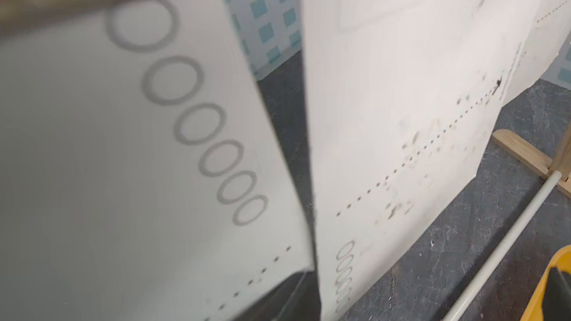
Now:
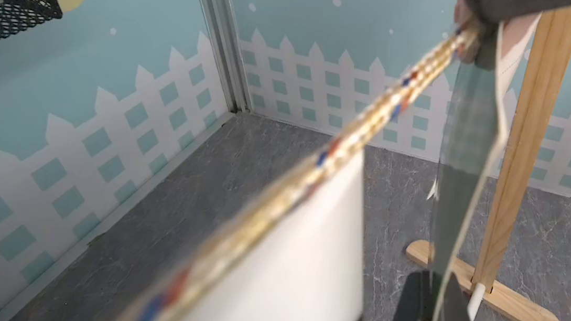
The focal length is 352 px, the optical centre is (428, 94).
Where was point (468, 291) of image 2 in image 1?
[544, 175]
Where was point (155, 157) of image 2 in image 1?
[293, 32]
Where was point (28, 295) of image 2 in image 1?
hidden
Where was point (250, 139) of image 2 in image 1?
hidden
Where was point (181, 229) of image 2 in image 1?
hidden
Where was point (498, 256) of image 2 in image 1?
out of view
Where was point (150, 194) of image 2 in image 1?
[290, 58]
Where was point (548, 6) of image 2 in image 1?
moved
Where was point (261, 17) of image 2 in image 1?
out of view
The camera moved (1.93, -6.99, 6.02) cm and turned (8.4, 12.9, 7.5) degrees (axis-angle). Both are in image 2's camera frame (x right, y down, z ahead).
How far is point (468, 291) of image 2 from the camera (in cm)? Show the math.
In image 1: (544, 175)
Lens distortion: small, but non-square pixels can throw off triangulation
Depth by eye ~ 46.9 cm
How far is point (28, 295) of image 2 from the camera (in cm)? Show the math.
In image 1: hidden, so can't triangulate
Depth by eye ~ 43.5 cm
